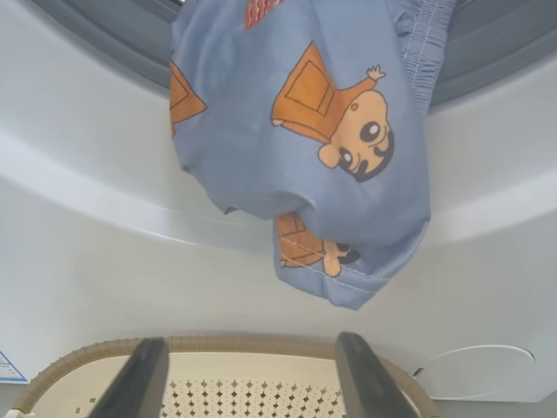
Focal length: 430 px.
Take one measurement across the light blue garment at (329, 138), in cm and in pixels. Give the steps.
Actual size ≈ 9.9 cm
Edges: (174, 136), (424, 140)
Size in the image = sqrt((424 - 174)^2 + (140 - 136)^2) = 250 px
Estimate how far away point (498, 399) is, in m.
0.413
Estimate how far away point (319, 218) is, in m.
0.135
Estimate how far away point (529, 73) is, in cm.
18.8
